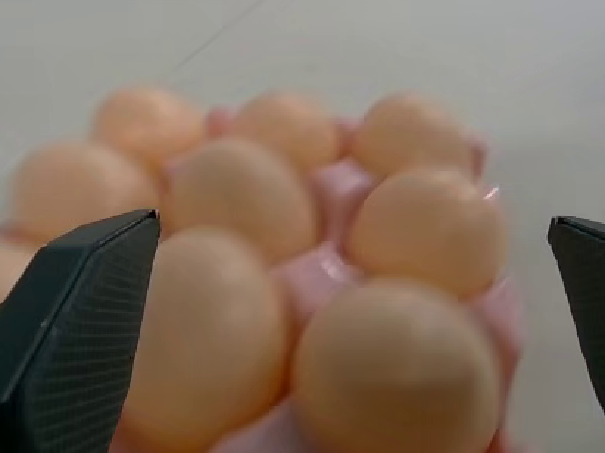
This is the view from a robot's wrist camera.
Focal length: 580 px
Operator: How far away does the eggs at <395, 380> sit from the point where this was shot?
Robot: about 0.107 metres
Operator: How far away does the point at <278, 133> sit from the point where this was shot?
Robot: about 0.194 metres
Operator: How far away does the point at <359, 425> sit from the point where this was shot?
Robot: about 0.107 metres
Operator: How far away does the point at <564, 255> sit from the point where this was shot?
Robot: about 0.098 metres
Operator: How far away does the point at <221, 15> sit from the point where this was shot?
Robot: about 0.414 metres
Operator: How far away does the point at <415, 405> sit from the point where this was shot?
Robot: about 0.106 metres
